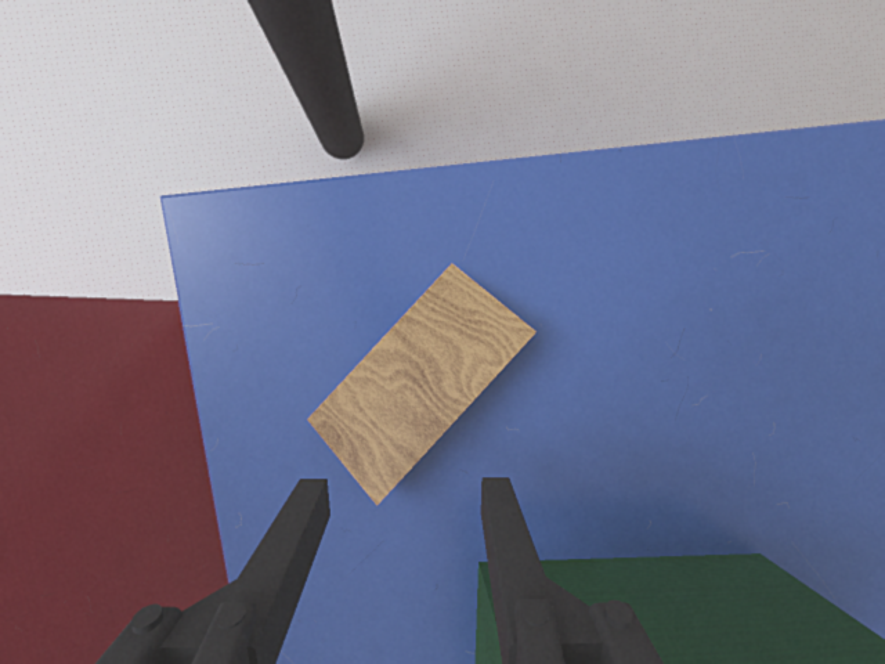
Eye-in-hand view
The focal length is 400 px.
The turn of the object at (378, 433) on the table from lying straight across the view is 47°.
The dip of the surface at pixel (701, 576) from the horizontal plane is 90°.
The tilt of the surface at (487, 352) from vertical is 63°.
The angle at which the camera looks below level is 84°.
